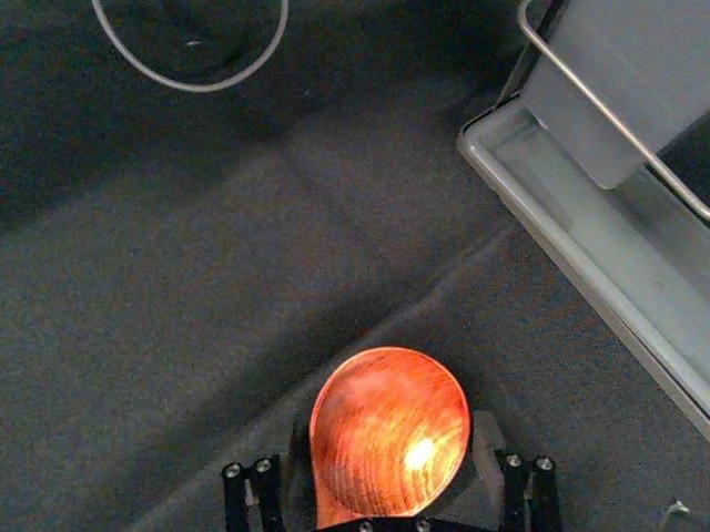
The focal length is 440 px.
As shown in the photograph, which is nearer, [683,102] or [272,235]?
[683,102]

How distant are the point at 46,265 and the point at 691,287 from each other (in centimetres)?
31.3

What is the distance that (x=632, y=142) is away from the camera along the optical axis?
0.501 feet

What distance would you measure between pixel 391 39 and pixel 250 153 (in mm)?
110

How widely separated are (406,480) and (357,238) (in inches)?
4.38

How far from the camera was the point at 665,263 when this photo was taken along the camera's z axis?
215 mm

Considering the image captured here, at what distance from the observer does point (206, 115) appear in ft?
0.772

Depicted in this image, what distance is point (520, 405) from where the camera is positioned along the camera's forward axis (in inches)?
7.87

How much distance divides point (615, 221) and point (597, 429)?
10.3 cm

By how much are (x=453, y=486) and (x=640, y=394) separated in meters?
0.098

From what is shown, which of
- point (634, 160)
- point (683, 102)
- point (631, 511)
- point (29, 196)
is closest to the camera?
point (683, 102)

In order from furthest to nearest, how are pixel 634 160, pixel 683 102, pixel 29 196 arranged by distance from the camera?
pixel 29 196, pixel 634 160, pixel 683 102

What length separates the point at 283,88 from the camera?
242 mm

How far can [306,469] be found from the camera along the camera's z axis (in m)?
0.186

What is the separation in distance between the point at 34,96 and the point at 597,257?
1.003 feet

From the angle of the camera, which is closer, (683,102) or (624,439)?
(683,102)

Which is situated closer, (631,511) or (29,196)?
(631,511)

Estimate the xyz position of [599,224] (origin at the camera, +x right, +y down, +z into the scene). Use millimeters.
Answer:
(124, -22, 220)

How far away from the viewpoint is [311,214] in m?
0.222

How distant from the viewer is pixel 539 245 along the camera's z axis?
22.0 cm

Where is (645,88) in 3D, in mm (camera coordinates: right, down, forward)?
(100, -61, 148)

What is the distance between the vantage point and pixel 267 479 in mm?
131

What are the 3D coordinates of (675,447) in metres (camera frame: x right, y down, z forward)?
(0.145, 0.082, 0.196)
